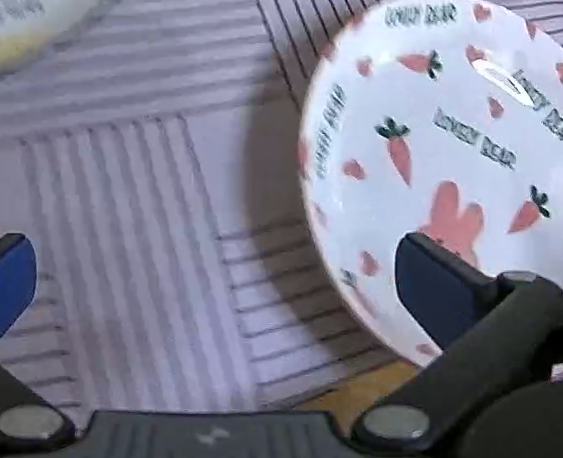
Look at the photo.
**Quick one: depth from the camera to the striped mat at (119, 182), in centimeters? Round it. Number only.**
26

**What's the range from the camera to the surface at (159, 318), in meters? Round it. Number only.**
0.25

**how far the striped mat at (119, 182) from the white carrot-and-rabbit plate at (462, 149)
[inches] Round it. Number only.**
7

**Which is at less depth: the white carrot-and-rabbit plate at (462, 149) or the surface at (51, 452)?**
surface at (51, 452)

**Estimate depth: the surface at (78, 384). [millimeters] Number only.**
236

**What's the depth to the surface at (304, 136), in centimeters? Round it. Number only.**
25

